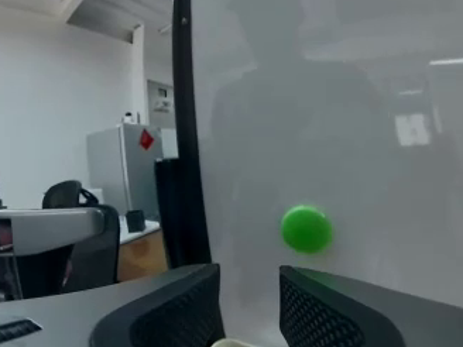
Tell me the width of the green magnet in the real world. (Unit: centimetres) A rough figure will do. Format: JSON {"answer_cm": 3}
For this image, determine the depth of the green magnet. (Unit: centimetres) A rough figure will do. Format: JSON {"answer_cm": 12}
